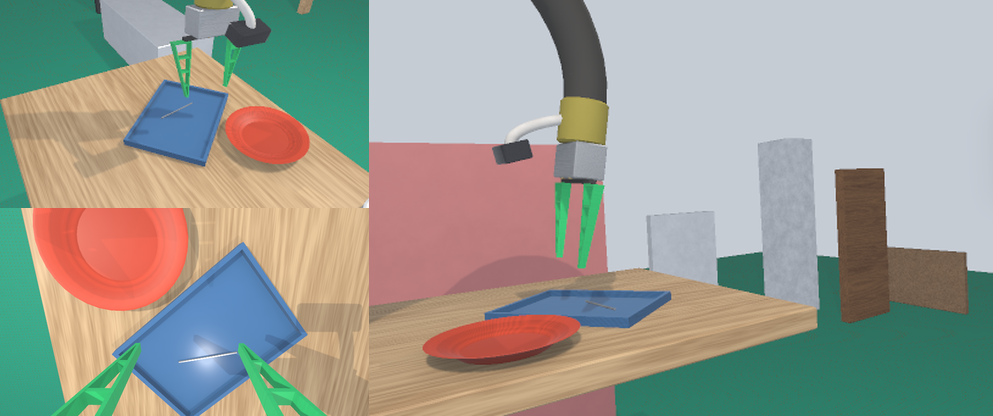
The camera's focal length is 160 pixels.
[request] Give me the range from the camera to the tray at x=212, y=331. A rough figure will do.
[reply] approx. 220 mm
[request] Depth-wise, point x=130, y=408 or the plate at x=112, y=246: which comes first?
[reply] the plate at x=112, y=246
[request] How far is point x=160, y=243 from me, looking through this camera? A rough figure will do.
[reply] approx. 188 mm
[request] Give the depth of point x=88, y=409 relative to the camera. A rough figure will do.
[reply] approx. 245 mm
[request] Estimate the distance from the camera to point x=86, y=352. A rough figure will do.
[reply] approx. 224 mm
